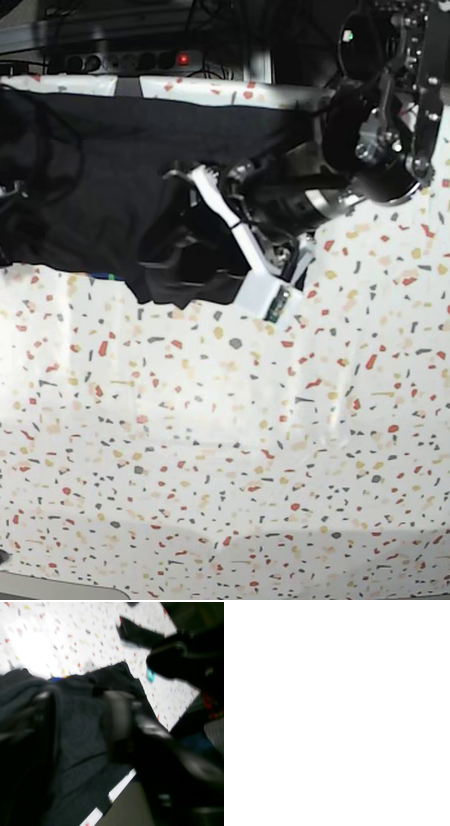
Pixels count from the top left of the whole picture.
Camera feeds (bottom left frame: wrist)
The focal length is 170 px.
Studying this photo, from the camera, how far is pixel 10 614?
25.1cm

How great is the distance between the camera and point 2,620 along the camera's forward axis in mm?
239

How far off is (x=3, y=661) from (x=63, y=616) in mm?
176

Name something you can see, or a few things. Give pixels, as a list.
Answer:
- large black fabric T-shirt (82, 739)

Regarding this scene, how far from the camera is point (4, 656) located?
22.0 cm

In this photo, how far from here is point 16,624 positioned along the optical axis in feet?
0.831

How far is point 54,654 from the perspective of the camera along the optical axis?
28.3 cm

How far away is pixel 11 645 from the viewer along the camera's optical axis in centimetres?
23.4

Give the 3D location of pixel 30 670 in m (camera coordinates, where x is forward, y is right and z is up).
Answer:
(0.241, -0.123, 0.066)

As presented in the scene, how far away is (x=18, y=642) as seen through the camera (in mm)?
244

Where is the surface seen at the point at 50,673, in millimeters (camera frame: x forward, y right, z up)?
(264, -100, 67)

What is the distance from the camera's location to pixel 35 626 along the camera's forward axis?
276 millimetres
